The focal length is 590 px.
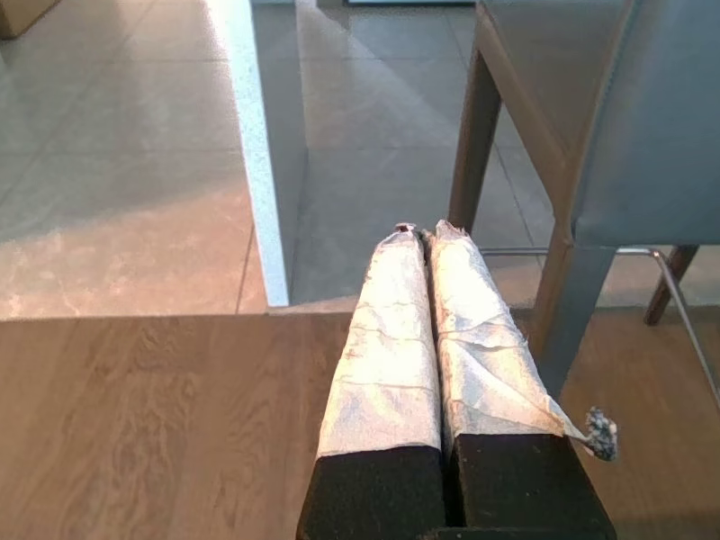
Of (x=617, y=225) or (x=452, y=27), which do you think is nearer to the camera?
(x=617, y=225)

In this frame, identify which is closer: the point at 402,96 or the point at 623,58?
the point at 623,58

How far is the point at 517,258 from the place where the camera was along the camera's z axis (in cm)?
125.3

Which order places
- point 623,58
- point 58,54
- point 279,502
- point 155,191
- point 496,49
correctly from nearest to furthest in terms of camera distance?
point 623,58 → point 496,49 → point 279,502 → point 155,191 → point 58,54

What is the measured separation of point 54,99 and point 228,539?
5.085 feet

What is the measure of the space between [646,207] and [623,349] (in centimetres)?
73.5

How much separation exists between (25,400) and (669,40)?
105.0cm

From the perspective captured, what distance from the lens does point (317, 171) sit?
1497mm

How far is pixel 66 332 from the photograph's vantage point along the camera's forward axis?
43.07 inches

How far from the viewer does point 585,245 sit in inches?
17.16

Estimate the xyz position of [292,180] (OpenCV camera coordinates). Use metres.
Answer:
(-0.139, -0.186, 1.217)

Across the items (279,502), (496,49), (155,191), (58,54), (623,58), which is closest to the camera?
(623,58)

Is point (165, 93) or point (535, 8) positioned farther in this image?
point (165, 93)

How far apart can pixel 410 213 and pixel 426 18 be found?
1259mm

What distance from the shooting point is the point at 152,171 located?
1517 millimetres

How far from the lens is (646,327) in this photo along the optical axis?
1.100m

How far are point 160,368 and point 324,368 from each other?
28.8cm

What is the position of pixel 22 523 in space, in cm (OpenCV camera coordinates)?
(-48.4, 36.5, 83.5)

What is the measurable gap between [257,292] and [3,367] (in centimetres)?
46.9

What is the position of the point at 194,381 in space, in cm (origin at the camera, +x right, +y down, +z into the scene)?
(-28.4, 19.2, 101.0)

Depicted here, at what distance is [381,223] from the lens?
1.340 meters

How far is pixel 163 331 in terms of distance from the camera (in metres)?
1.095

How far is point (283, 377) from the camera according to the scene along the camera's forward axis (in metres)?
1.015
